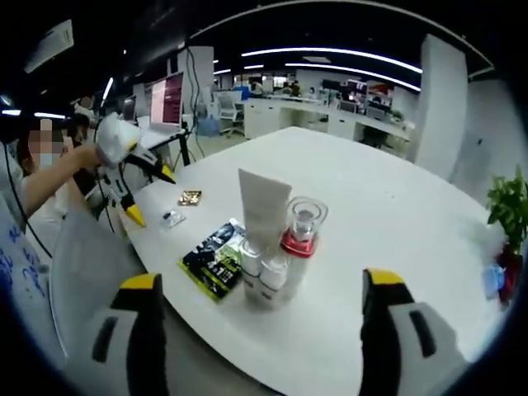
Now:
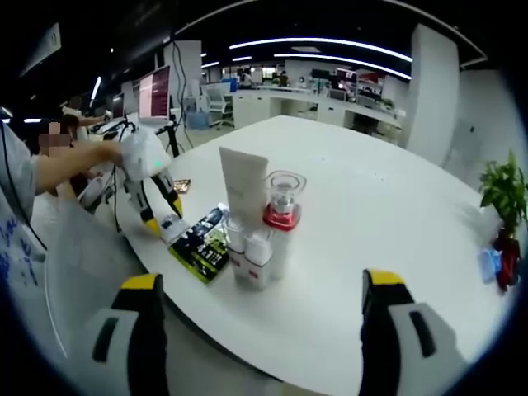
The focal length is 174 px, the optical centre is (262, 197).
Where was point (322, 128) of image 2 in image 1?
[333, 142]
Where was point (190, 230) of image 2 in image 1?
[201, 245]
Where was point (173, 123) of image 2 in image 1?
[185, 131]
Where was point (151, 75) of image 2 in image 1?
[164, 80]
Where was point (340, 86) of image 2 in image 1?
[350, 97]
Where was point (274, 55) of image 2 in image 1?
[285, 64]
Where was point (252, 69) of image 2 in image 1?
[264, 78]
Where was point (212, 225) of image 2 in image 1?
[223, 241]
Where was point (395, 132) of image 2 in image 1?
[404, 145]
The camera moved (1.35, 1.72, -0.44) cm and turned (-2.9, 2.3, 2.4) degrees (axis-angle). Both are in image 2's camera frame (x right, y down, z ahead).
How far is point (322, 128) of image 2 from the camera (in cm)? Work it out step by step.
In image 1: (333, 142)
Lens distortion: too large to triangulate
Estimated depth ≈ 90.8 cm
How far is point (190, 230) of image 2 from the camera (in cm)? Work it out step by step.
In image 1: (201, 245)
Lens distortion: too large to triangulate
Estimated depth ≈ 32.4 cm
